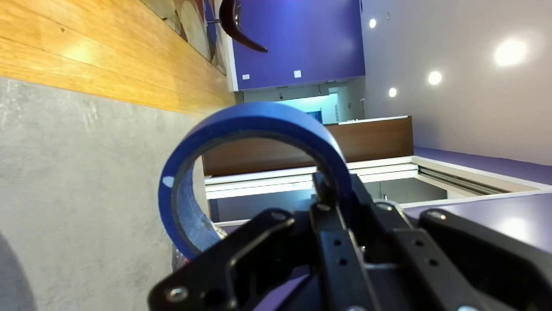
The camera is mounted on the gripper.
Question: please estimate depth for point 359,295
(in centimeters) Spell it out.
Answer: seven centimetres

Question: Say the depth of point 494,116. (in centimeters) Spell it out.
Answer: two hundred thirty-five centimetres

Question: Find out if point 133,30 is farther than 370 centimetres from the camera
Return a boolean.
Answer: false

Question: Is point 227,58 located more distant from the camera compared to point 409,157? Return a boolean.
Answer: true

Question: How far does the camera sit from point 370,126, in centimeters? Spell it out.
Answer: three hundred four centimetres

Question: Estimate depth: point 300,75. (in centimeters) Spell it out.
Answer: five hundred eleven centimetres

